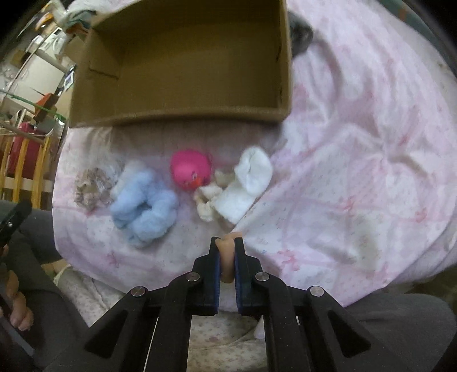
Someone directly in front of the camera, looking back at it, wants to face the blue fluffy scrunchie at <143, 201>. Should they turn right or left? right
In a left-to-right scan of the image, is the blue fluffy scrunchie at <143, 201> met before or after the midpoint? before
